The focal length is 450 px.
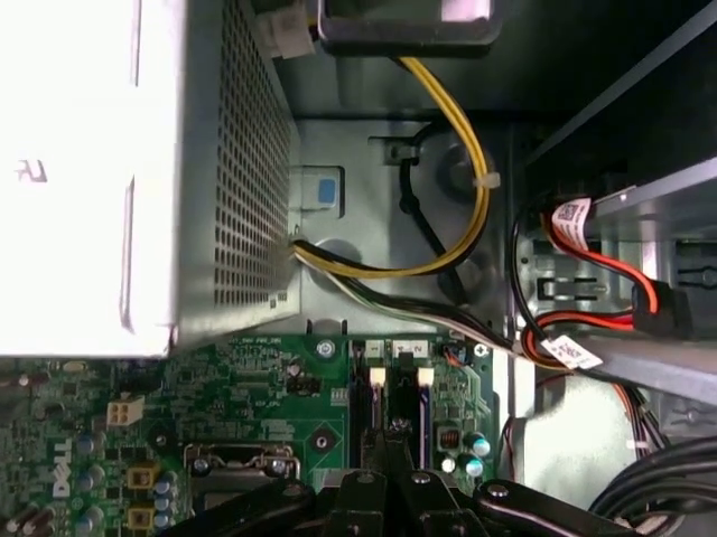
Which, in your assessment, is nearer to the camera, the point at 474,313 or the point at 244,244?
the point at 244,244

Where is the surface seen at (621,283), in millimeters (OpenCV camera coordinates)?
(130, 4, 216)

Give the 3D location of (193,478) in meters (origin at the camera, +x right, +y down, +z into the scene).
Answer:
(-0.075, 0.094, 0.202)

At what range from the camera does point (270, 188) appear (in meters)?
0.146

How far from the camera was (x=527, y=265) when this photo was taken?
0.217 m

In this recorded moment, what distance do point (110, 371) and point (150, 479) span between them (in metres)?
0.053

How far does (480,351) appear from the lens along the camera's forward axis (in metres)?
0.208

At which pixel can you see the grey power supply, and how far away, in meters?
[90, 169], 0.070 meters

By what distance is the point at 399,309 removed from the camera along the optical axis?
0.206 m

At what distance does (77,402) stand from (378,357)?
14.4cm

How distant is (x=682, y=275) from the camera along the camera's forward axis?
21.6 cm

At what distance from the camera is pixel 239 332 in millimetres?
109

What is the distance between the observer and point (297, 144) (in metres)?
0.209

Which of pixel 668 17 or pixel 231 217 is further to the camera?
pixel 668 17

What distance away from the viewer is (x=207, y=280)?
84 mm

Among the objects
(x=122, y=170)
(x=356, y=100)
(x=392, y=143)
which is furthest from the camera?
(x=392, y=143)

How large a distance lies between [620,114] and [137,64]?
0.137 m

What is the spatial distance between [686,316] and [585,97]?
10.7cm
